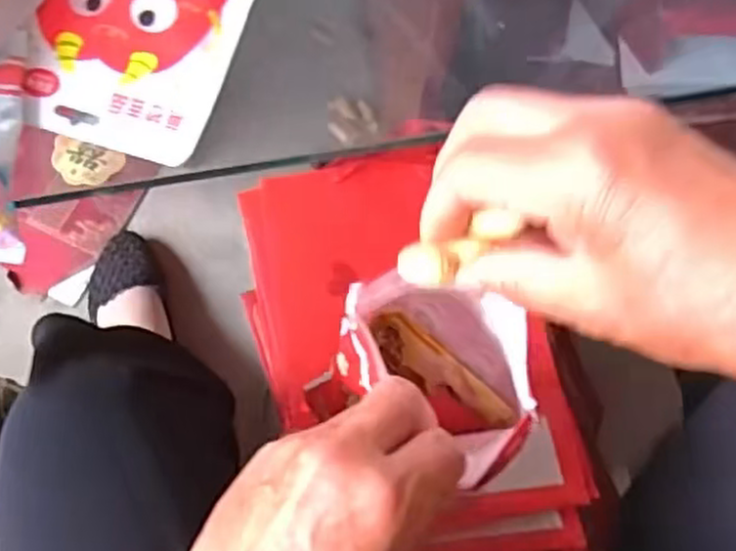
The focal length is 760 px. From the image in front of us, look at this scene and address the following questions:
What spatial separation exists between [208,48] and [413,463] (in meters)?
0.210

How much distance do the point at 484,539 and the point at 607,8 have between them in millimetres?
511

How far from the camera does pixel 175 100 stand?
0.347 metres

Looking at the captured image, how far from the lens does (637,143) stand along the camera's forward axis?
0.223m

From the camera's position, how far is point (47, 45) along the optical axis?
1.149ft

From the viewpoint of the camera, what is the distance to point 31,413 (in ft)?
1.022

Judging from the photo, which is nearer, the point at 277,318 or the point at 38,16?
the point at 38,16

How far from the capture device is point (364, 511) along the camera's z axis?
0.879 feet

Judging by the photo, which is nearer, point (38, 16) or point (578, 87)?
point (38, 16)

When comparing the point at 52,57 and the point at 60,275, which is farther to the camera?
the point at 60,275

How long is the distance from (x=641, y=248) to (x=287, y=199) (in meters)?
0.388

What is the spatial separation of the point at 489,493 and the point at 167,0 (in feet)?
1.242

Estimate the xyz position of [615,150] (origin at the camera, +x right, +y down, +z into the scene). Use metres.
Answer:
(0.068, -0.035, 0.222)

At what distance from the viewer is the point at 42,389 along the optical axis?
0.315 meters

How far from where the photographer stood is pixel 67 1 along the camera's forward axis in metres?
0.355

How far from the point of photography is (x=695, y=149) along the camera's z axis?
0.223m

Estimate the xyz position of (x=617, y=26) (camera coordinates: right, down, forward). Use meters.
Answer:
(0.237, -0.240, 0.760)

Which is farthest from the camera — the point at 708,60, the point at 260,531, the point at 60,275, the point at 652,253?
the point at 60,275

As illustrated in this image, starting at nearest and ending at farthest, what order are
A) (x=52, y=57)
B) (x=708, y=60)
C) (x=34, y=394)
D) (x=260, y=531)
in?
(x=260, y=531) → (x=34, y=394) → (x=52, y=57) → (x=708, y=60)

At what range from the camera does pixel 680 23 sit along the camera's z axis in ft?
2.386

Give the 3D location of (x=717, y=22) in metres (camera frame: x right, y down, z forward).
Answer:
(0.305, -0.224, 0.707)

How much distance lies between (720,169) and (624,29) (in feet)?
1.952

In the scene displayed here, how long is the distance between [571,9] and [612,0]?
3.8cm
